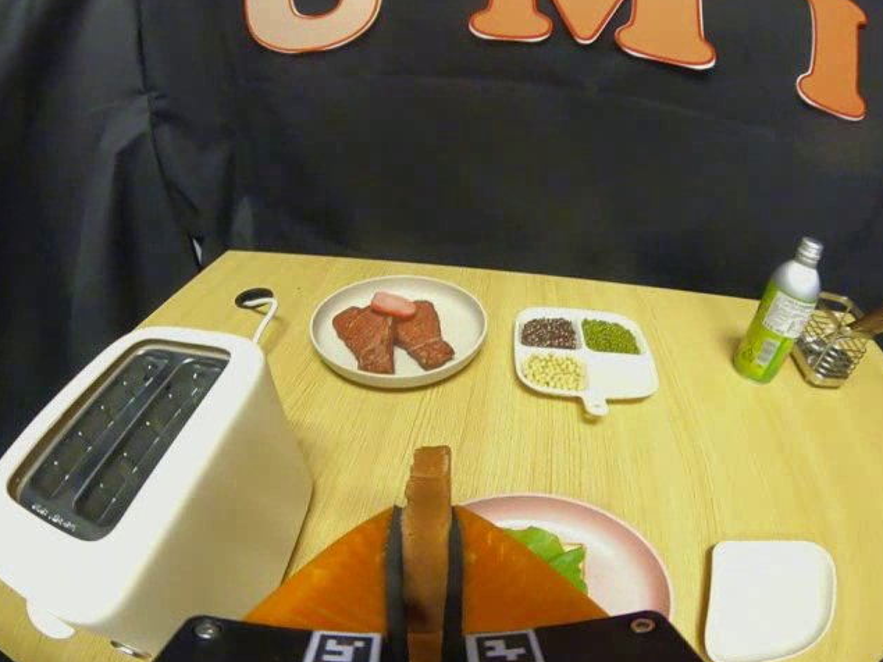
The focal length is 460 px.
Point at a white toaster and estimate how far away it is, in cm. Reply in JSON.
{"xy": [139, 505], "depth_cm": 14.5}
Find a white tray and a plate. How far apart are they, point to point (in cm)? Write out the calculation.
White tray: at (620, 373), depth ~ 45.1 cm
Plate: at (454, 303), depth ~ 56.1 cm
Gap in the image plane ~ 19.4 cm
Depth gap = 56.1 - 45.1 = 11.0 cm
Total distance = sqrt(gap in the image plane**2 + depth gap**2) = sqrt(19.4**2 + 11.0**2) = 22.3 cm
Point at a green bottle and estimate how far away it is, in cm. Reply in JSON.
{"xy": [794, 285], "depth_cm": 36.7}
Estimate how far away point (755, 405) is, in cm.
41.0
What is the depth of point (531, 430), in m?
0.399
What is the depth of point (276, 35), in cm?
60.6
